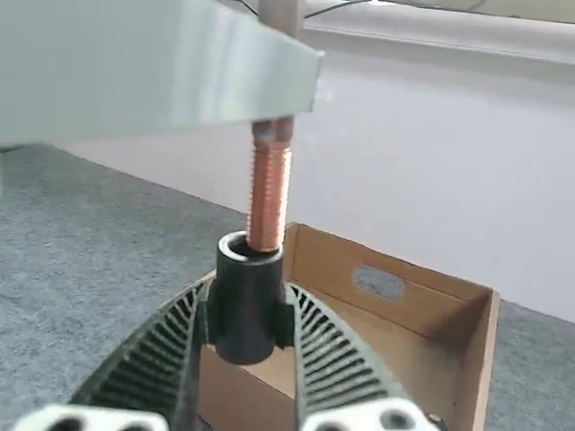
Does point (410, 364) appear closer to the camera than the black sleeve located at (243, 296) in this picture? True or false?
False
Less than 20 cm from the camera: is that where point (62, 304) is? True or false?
False
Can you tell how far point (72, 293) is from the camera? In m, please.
Looks like 0.351 m.
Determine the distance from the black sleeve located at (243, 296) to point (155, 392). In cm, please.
Looks like 3.4 cm.
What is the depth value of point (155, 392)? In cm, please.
8.0 cm, roughly.
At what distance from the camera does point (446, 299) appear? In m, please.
Around 0.352 m.
